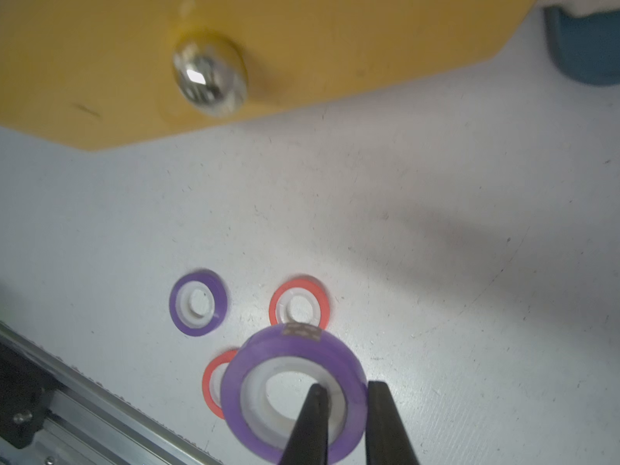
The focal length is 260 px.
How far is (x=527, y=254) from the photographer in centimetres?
18.2

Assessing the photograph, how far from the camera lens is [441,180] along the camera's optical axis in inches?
7.85

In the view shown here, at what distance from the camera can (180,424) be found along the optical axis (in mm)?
241

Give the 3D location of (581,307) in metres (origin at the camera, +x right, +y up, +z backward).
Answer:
(0.197, -0.050, -0.171)

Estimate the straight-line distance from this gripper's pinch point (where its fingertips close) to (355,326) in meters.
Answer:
0.12

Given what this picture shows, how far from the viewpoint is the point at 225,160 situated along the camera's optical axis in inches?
9.52

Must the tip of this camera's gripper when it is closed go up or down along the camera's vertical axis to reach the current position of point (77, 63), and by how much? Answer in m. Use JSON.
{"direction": "up", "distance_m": 0.101}

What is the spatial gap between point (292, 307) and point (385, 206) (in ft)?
0.36

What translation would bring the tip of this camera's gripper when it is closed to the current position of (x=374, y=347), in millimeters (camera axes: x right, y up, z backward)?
(41, -33, -112)

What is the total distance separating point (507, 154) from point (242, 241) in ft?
0.73

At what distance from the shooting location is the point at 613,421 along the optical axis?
16.2 centimetres

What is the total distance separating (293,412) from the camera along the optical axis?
216mm

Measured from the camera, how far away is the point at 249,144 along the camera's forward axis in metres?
0.24

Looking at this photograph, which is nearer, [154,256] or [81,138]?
[81,138]

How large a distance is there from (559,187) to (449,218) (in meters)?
0.08

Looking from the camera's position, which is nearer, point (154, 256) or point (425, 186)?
point (425, 186)

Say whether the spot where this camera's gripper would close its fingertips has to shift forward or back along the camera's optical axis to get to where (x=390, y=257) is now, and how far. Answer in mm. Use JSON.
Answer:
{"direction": "forward", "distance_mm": 113}

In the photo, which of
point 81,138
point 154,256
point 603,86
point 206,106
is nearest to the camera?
point 206,106

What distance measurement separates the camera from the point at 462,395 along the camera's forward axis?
0.19 metres

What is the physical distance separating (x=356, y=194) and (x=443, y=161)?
7.2 centimetres

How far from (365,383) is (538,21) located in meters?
0.27

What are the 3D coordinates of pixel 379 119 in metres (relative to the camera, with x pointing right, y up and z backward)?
(0.058, 0.086, -0.213)

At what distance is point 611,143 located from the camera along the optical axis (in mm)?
173

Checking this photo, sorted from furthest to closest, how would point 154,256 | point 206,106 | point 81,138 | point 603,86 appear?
point 154,256 > point 603,86 > point 81,138 > point 206,106

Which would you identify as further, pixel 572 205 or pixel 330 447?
pixel 572 205

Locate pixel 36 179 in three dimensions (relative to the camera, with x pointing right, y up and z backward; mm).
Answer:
(-279, 50, -291)

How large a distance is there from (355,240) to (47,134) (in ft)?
0.59
